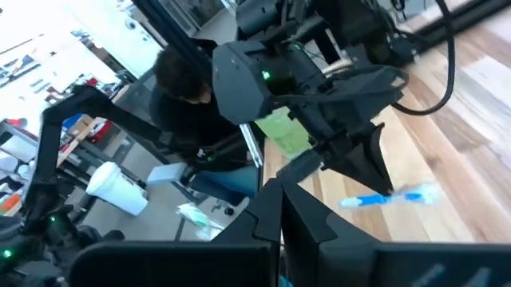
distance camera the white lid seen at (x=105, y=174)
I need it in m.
2.72
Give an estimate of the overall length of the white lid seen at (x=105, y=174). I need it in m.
0.39
